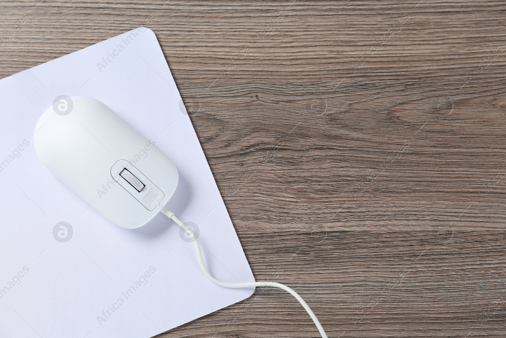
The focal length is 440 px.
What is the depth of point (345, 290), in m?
0.340
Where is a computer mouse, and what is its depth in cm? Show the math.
Location: (105, 160)
Endpoints: (43, 112), (162, 207)
Span in pixels = sqrt((162 - 43)**2 + (207 - 112)**2) = 152 px
True span ~ 10.8 cm
Depth = focal length * true span / span in pixels = 440 * 10.8 / 152 = 31.3 cm
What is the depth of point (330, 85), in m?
0.355
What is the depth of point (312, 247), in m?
0.342
